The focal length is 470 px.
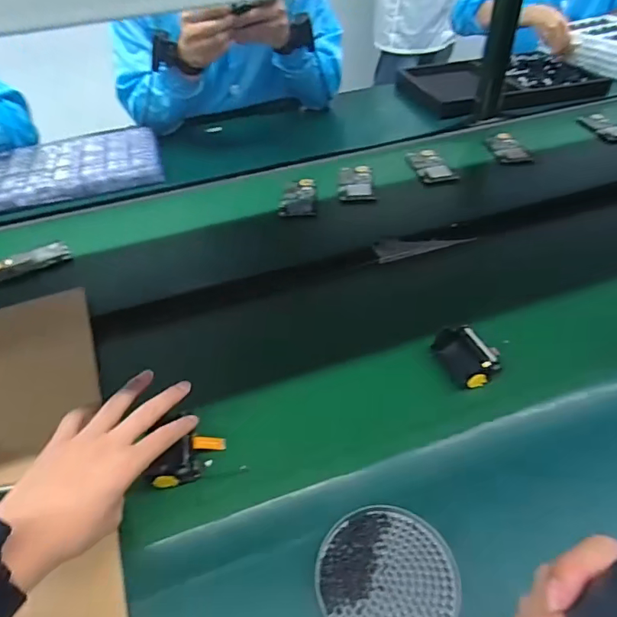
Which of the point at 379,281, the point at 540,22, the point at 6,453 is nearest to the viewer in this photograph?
the point at 6,453

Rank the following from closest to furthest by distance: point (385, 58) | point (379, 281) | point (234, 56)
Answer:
1. point (379, 281)
2. point (234, 56)
3. point (385, 58)

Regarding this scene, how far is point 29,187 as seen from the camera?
0.855m

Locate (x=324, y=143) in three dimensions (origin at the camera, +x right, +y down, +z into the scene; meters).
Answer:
(0.041, -0.416, 1.187)

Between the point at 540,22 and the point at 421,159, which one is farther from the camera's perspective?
the point at 540,22

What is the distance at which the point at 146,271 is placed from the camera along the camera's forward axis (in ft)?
2.614

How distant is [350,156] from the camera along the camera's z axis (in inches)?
38.64

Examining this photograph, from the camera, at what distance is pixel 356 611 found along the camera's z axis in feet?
1.242

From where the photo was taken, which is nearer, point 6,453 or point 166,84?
point 6,453

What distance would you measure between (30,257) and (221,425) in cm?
45.3

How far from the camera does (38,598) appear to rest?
0.370 m

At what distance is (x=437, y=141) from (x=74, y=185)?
733 mm

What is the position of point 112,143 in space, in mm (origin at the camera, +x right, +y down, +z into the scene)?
(-407, -344, 981)

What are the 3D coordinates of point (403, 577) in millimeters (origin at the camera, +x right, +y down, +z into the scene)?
(80, 225, 395)

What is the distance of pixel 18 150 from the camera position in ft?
3.191

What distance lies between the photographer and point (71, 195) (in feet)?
2.896

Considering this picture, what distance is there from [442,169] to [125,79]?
0.686 m

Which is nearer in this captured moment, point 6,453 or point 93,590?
point 93,590

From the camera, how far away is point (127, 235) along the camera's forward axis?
96.4 cm

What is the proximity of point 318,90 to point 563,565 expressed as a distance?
1.086 meters

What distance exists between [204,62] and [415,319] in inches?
24.47

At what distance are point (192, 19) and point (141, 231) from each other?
15.74 inches

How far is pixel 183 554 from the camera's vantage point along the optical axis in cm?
42.2
